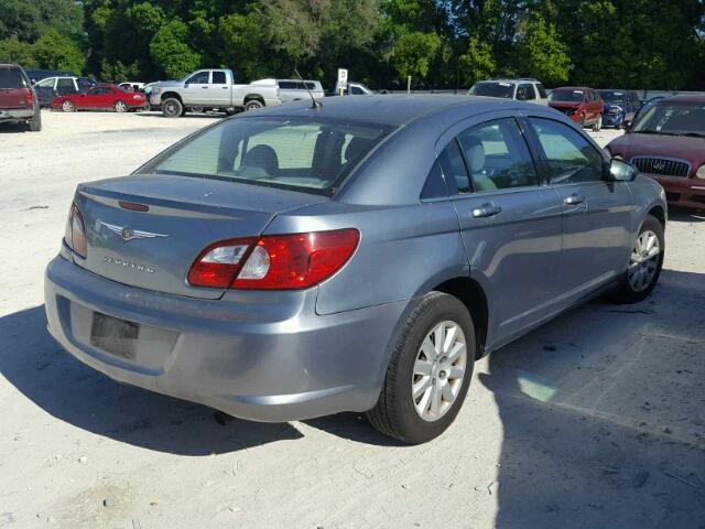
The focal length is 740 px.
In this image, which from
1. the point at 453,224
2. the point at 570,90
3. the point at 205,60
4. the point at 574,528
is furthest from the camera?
the point at 205,60

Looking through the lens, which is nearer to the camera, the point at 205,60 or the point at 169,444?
the point at 169,444

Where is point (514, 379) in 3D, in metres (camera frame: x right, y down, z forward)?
(0.98, 0.69, 4.45)

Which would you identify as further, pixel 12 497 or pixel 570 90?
pixel 570 90

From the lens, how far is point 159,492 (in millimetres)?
3219

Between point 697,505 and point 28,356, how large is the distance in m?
3.84

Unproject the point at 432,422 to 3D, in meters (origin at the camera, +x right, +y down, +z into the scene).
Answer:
(0.39, 0.78, 3.64)

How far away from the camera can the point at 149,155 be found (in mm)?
15805

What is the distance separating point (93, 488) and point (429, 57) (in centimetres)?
5105

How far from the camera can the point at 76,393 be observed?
414cm

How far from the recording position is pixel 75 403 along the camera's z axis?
4027 mm

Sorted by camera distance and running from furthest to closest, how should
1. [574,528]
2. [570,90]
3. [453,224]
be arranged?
[570,90], [453,224], [574,528]

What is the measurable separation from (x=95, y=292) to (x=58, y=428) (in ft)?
2.74

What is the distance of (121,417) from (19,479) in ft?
2.19

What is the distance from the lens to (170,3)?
223 feet

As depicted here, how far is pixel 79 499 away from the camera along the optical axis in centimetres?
316

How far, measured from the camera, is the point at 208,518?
304 centimetres

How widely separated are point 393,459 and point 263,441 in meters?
0.66

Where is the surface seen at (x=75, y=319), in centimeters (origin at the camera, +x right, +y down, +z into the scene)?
(-133, 26, 354)

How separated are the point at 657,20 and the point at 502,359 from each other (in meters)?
47.3

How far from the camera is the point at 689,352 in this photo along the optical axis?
494 cm

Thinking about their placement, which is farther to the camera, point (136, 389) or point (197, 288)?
point (136, 389)

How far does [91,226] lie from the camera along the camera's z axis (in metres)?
3.54
